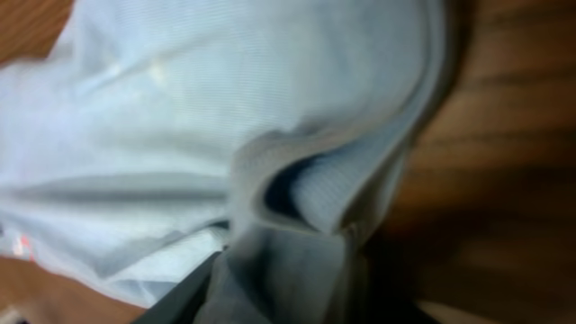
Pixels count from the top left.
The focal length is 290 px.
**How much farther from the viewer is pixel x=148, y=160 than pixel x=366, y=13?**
roughly 6.2 cm

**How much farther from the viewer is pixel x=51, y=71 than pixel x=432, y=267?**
roughly 7.8 cm

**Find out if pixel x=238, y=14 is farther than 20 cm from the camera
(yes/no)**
no

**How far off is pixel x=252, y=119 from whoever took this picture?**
roughly 9.3 cm

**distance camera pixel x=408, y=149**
roughly 7.3 cm

